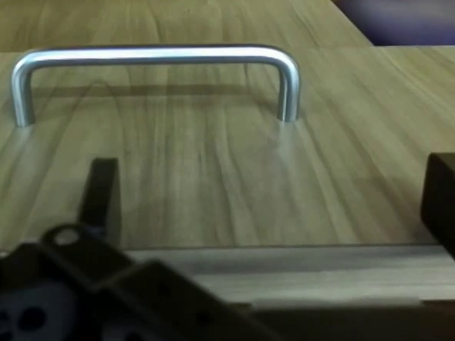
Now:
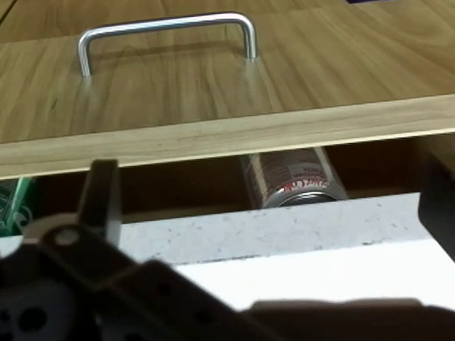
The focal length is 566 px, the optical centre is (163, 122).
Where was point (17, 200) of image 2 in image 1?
out of view
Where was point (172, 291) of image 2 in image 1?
on the gripper
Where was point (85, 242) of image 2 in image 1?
on the gripper
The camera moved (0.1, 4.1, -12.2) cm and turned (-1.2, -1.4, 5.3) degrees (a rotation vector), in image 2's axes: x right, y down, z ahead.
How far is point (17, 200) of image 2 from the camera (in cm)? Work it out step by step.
Same point in image 1: out of view, so can't triangulate
Depth by eye: about 34.7 cm
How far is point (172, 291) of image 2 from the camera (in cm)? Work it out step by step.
Same point in image 1: it moves with the camera, so can't triangulate
Depth by eye: about 9.2 cm
